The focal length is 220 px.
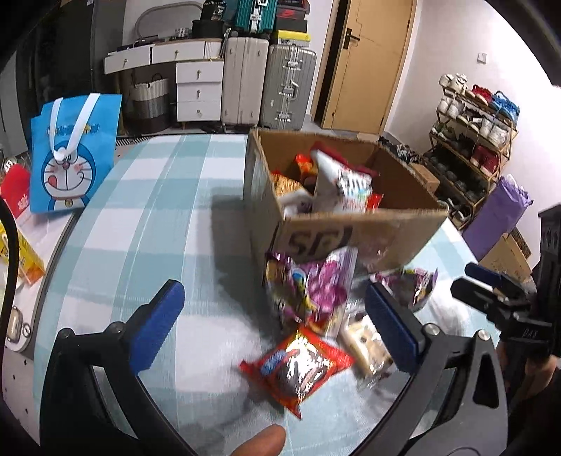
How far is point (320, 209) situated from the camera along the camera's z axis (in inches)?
9.62

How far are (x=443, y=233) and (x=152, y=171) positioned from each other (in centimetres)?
72.6

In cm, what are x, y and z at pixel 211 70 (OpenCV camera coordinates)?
(-60.1, -142.3, 162.3)

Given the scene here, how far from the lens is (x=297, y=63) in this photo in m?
1.68

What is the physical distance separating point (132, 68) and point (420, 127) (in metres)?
3.36

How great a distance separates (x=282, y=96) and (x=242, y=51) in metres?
0.63

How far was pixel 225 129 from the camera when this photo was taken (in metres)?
2.09

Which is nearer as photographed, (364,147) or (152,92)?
(364,147)

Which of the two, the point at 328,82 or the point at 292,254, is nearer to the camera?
the point at 292,254

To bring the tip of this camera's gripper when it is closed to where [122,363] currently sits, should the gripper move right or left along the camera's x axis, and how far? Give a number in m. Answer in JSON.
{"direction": "left", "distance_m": 0.048}

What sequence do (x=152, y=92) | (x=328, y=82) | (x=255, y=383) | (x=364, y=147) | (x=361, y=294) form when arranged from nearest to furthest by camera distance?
(x=255, y=383)
(x=361, y=294)
(x=364, y=147)
(x=152, y=92)
(x=328, y=82)

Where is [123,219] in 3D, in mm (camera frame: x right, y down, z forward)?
(-273, -2, 322)

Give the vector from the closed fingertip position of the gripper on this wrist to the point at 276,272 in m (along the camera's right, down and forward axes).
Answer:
(0.002, 0.017, 0.081)

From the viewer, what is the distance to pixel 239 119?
2.06m

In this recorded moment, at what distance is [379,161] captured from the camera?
378 millimetres

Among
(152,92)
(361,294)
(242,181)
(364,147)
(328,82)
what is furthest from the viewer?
(328,82)

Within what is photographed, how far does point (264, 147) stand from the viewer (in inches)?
13.46

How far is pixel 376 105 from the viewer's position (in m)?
2.55

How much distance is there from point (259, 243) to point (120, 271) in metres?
0.21

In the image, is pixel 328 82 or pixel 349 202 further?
pixel 328 82

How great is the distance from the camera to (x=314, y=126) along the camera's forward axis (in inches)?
102.09

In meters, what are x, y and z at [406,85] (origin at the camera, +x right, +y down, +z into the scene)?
(1.906, -1.956, 2.237)

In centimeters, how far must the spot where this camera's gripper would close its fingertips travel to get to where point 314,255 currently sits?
10.8

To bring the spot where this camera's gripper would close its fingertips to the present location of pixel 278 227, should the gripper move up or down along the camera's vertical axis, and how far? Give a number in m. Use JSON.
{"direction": "up", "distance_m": 0.028}

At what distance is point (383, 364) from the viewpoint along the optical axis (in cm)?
18.8

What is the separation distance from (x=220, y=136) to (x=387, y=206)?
49.9 cm

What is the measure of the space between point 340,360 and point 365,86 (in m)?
3.10
